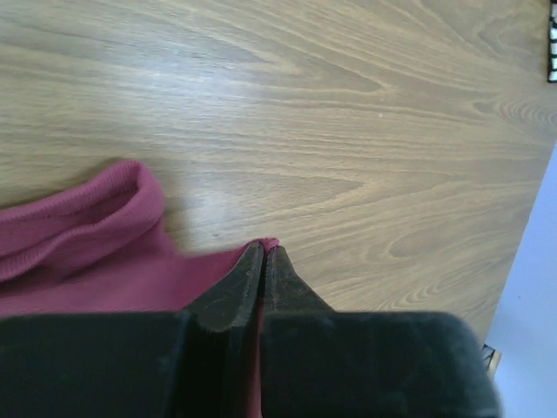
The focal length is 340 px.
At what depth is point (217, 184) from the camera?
0.193 metres

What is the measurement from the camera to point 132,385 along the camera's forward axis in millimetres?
30

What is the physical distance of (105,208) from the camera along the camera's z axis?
0.518 ft

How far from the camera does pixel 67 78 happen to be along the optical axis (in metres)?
0.138

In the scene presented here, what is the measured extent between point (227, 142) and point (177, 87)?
3.9 cm

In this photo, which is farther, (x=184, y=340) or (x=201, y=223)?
(x=201, y=223)

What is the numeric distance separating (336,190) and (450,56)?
157 millimetres

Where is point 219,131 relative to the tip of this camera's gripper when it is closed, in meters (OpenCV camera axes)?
(-0.027, -0.061, 0.035)

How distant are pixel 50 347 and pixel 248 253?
0.095m

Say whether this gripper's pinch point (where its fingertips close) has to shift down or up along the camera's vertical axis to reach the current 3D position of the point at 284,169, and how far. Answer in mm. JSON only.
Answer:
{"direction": "up", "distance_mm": 45}

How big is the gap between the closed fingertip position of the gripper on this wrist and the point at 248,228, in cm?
6.9

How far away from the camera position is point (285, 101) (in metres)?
0.203

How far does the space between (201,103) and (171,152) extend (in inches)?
1.16

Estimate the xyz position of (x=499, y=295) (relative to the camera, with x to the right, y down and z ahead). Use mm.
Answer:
(375, 140, 578)

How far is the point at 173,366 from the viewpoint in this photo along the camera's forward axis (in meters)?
0.034

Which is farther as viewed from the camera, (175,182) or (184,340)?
(175,182)

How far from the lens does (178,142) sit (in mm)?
173

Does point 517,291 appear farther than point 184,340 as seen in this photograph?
Yes

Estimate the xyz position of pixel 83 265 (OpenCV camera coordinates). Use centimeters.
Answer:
(-9.4, 2.4, 16.1)

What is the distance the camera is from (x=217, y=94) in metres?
0.177

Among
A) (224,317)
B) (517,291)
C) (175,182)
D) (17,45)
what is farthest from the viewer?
(517,291)

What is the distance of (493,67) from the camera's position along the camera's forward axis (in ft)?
1.087

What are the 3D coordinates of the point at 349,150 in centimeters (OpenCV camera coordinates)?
(5.0, -4.6, 24.8)

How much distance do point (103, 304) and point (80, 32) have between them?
0.123 meters

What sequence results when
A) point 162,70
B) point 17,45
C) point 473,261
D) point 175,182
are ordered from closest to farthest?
1. point 17,45
2. point 162,70
3. point 175,182
4. point 473,261

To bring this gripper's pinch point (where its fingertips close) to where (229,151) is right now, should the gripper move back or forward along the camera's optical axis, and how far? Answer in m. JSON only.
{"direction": "forward", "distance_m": 0.042}
